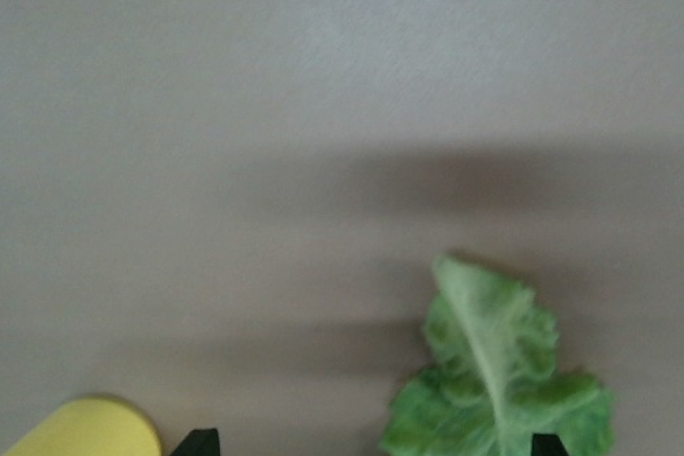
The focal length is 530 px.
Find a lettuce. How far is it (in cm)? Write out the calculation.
Location: (464, 417)
Endpoints: (406, 385), (609, 447)
Size in pixels = sqrt((609 - 406)**2 + (447 - 385)**2) = 212 px
Actual size ~ 10.8 cm
Distance from the camera = focal length * actual size / size in pixels = 530 * 10.8 / 212 = 27.0 cm
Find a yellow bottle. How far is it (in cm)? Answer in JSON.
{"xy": [94, 448], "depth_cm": 25.1}
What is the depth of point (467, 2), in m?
0.216
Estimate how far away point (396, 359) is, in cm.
26.5
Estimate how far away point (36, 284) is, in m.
0.265
